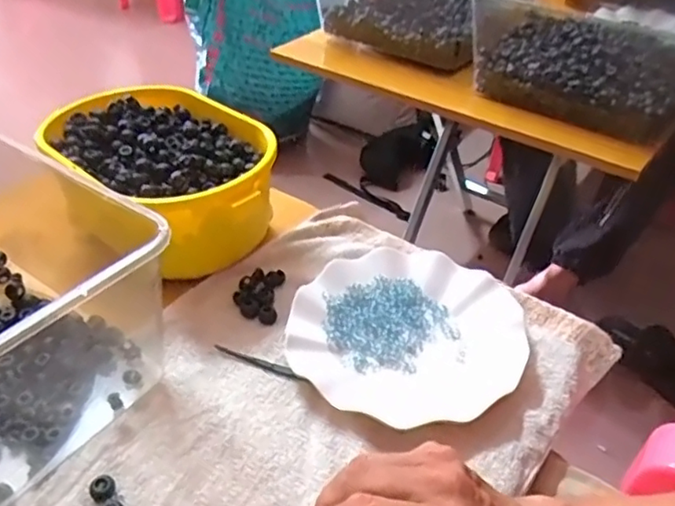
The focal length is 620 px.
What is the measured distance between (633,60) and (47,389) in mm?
839

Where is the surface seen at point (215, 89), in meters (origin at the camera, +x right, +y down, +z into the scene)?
(-0.308, -0.413, 1.579)

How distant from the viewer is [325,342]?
49.5 cm

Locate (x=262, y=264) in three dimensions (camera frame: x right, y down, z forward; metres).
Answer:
(-0.069, 0.011, 0.579)

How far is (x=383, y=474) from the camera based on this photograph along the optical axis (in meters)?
0.311

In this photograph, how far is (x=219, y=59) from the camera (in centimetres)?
153.2

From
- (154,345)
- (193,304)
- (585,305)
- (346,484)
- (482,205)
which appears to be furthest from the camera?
(482,205)

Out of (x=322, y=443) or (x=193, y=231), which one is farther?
(x=193, y=231)

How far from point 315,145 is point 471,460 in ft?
4.473

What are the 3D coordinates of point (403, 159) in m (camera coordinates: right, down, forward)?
(0.178, -0.251, 1.678)

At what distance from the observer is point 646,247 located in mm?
1314

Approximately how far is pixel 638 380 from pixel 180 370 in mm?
949

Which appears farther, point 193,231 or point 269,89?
point 269,89

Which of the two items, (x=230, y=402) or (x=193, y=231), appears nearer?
(x=230, y=402)

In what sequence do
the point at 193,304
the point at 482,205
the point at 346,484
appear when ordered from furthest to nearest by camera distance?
the point at 482,205 > the point at 193,304 > the point at 346,484

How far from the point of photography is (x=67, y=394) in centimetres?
45.8

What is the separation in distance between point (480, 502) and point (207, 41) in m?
1.460

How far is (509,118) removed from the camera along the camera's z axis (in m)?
0.890

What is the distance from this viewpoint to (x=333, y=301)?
1.706 ft

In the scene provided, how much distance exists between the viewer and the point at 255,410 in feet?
1.505

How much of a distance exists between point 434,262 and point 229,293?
0.185 meters

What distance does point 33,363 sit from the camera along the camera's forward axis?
478mm

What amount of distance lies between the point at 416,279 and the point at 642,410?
0.800 m
